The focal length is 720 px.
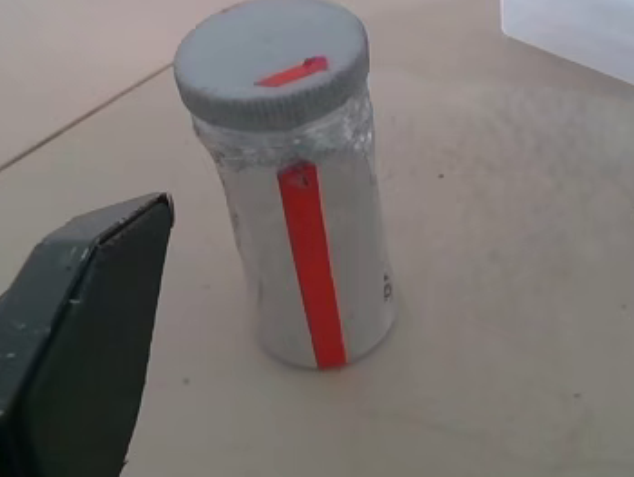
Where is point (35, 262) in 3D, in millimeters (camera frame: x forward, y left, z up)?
(76, 30, -2)

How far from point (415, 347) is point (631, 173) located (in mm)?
110

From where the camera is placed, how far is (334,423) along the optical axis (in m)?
0.214

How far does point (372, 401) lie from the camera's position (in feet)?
0.712

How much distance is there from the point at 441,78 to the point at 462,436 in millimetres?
173

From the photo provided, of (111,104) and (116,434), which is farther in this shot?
(111,104)

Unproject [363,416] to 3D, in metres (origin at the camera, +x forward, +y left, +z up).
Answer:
(0.214, -0.014, -0.052)

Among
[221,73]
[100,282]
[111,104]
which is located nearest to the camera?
[100,282]

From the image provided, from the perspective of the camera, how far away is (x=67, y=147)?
0.323 m

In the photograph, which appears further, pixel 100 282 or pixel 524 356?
pixel 524 356

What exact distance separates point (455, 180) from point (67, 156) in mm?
171

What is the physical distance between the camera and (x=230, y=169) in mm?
173

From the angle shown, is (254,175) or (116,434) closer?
(116,434)

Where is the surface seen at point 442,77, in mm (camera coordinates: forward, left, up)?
(320, -58, 74)

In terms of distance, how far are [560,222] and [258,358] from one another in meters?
0.116

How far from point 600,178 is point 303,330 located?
130 mm

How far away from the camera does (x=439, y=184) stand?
0.898ft

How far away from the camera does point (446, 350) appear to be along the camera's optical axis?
0.224 meters

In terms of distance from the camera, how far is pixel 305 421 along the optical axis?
21.6 centimetres

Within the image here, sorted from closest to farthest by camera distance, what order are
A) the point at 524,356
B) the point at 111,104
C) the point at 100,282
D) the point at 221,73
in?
1. the point at 100,282
2. the point at 221,73
3. the point at 524,356
4. the point at 111,104

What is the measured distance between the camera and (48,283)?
2.87 inches

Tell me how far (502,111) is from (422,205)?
0.211ft

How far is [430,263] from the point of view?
24.8 cm
